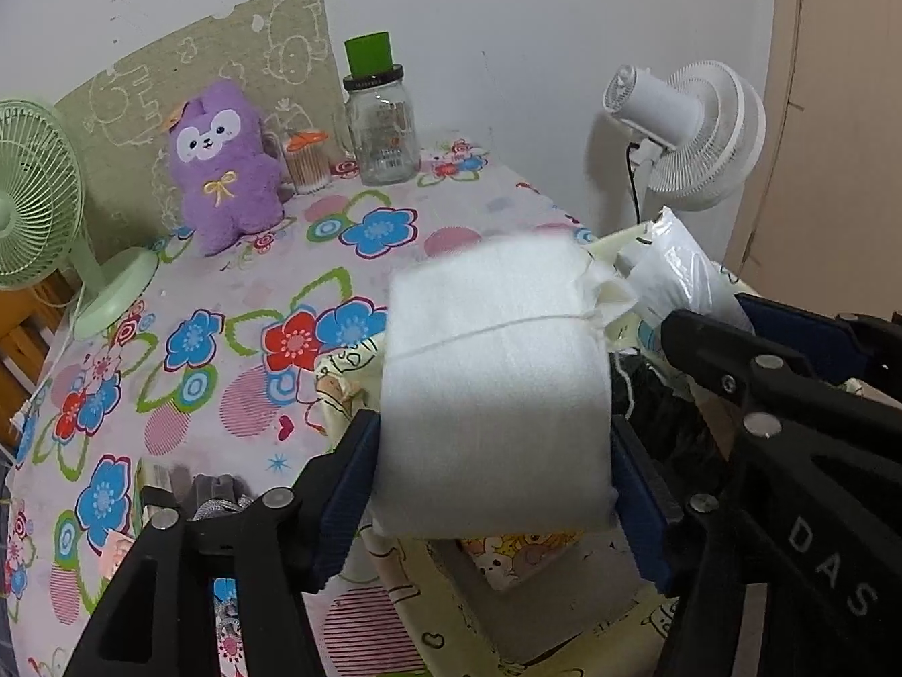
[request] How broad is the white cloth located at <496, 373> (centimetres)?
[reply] 6.2 centimetres.
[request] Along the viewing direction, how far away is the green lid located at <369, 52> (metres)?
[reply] 0.375 metres.
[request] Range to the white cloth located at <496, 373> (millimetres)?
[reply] 102 millimetres.
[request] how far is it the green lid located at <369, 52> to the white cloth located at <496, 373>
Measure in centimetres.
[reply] 42.5 centimetres.
